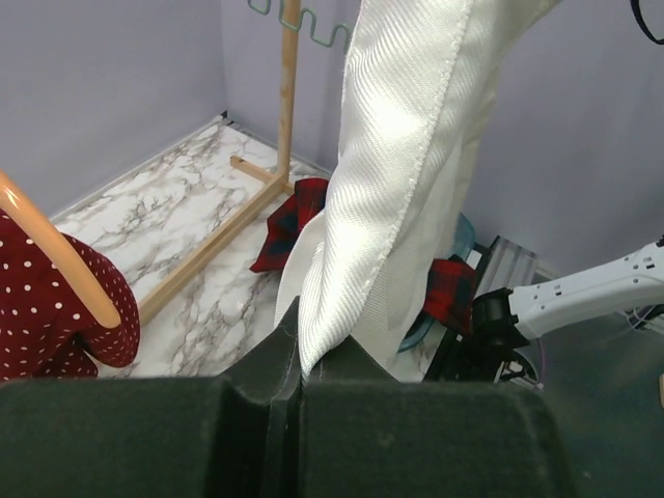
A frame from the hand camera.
Q1. The white cloth at (406, 156) is how far from the camera? No need to be exact.
A1. 10 cm

Q2. Roughly how far is pixel (569, 168) from the white cloth at (406, 156) in the actual scene? No need to be exact.
A2. 74 cm

Q3. Estimate the distance from the camera to pixel (214, 330). No need to be exact.
A3. 65 cm

Q4. camera-to-pixel (239, 197) minus camera-to-pixel (569, 168)? No need to be exact.
A4. 15 cm

Q5. What's the distance to pixel (545, 26) from the camera position? No need to be exact.
A5. 60 cm

